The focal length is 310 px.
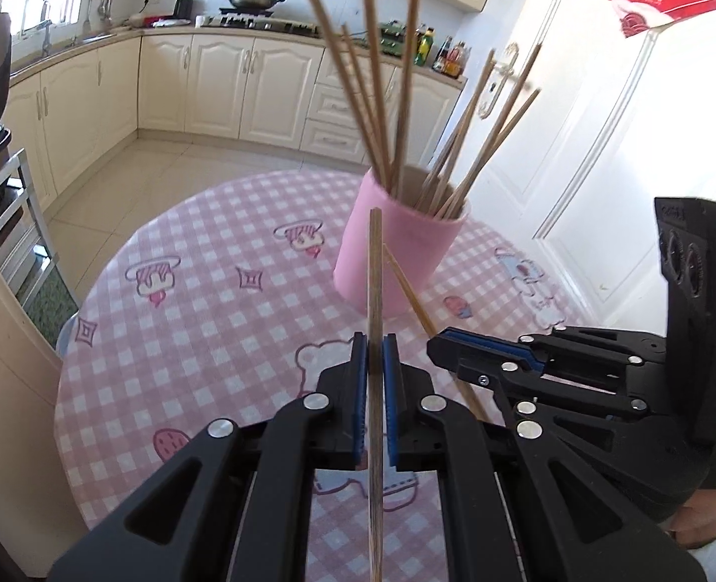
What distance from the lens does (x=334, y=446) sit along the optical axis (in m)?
0.072

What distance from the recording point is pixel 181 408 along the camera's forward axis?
0.555 feet

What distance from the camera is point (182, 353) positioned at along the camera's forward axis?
193 millimetres

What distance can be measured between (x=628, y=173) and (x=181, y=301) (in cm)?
64.0

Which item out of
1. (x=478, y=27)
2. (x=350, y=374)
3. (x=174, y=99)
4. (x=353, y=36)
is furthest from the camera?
(x=353, y=36)

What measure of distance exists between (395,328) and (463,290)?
10.4 centimetres

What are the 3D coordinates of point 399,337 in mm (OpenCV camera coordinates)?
(35, 40, 259)

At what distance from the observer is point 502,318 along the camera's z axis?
1.008 feet

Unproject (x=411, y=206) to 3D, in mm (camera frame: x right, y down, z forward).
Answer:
(44, -70, 248)

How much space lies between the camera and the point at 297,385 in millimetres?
208

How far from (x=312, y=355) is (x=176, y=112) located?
6.684 ft

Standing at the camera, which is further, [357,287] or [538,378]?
[357,287]

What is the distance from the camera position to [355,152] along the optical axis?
177.4 centimetres

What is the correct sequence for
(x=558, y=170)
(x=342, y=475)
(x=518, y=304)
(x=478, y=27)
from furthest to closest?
1. (x=478, y=27)
2. (x=558, y=170)
3. (x=518, y=304)
4. (x=342, y=475)

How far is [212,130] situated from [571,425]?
2.101 m

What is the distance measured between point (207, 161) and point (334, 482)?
184.1 cm

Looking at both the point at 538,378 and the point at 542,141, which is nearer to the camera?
the point at 538,378

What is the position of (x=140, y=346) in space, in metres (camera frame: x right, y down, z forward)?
(-0.159, 0.044, 0.184)

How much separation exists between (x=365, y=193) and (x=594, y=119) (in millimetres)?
531

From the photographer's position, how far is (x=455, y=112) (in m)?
1.511

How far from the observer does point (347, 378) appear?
0.310 feet

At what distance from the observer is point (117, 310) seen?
192 mm

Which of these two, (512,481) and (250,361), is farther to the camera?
(250,361)
